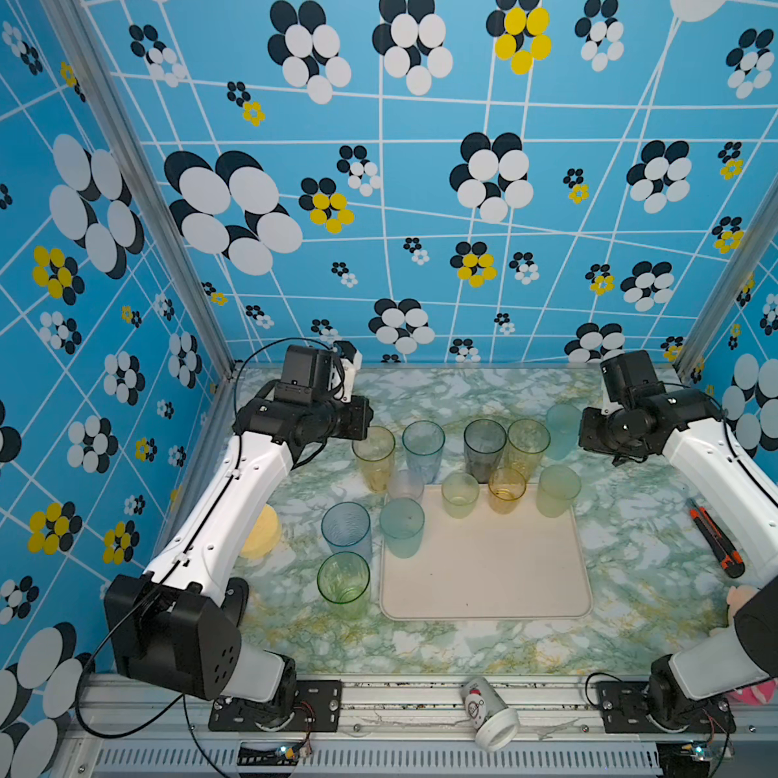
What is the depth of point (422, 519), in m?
0.843
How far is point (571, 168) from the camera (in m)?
0.897
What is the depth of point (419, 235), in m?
1.012
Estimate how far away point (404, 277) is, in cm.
107.6
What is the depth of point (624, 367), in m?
0.650
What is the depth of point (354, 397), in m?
0.720
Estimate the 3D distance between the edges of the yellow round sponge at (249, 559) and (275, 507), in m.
0.103
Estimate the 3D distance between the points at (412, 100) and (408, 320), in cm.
47.3
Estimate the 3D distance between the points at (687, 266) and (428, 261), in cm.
56.8
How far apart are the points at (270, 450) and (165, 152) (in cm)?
68.7
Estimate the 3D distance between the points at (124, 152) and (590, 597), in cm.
113.2
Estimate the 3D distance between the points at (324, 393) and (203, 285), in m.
0.634
